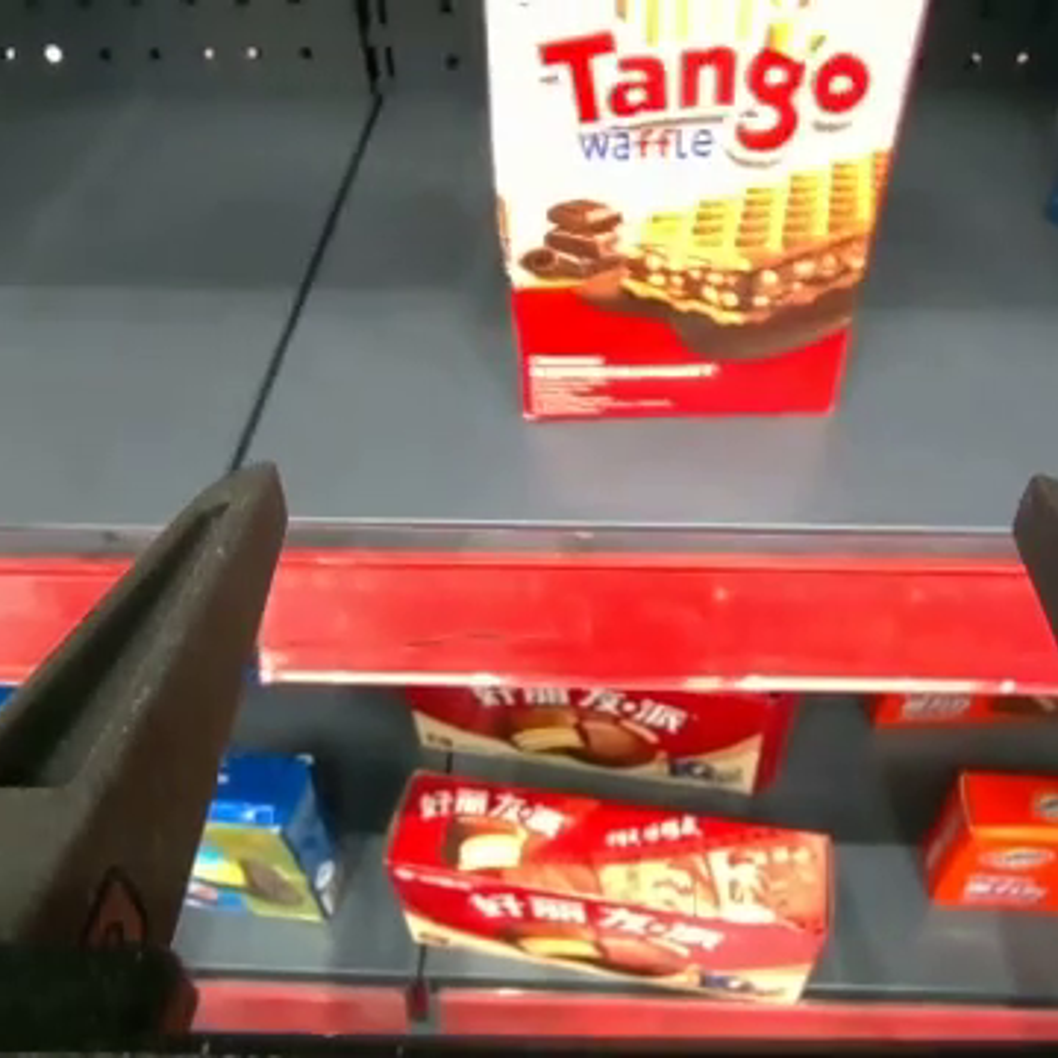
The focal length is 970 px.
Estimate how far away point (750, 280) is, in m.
0.254
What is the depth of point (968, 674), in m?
0.263
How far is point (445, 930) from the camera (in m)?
0.554
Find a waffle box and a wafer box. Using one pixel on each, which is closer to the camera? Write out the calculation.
Waffle box: pixel (695, 116), depth ≈ 22.1 cm
Wafer box: pixel (1035, 850), depth ≈ 52.6 cm
Depths: 22.1 < 52.6
Closer to the camera: waffle box
